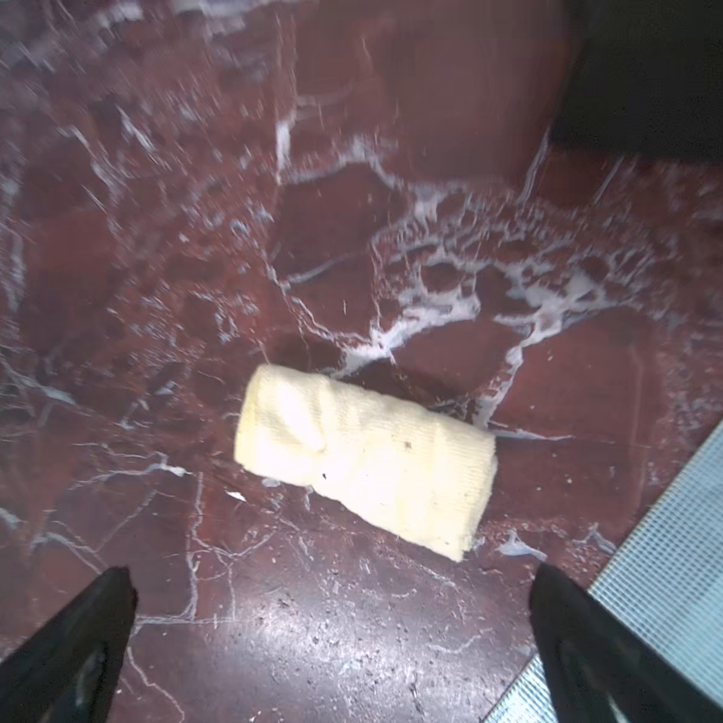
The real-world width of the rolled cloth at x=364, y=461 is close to 0.064 m.
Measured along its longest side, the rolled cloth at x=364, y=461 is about 0.148 m.
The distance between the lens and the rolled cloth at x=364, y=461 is 0.226 m.
